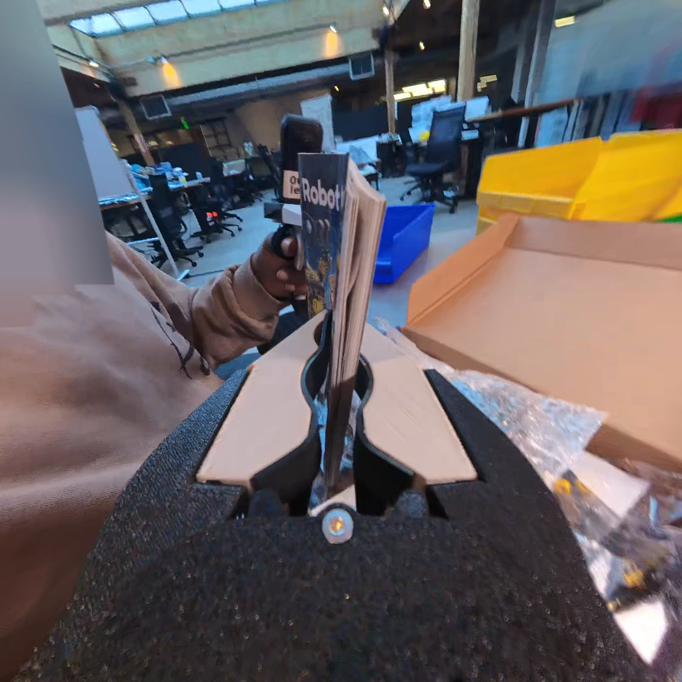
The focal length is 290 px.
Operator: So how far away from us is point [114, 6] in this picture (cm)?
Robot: 375
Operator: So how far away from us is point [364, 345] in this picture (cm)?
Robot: 11
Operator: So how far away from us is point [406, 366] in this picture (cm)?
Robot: 10
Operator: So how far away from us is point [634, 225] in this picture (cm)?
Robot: 34
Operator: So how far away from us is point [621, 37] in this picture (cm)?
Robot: 353
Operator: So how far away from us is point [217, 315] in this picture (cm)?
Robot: 41
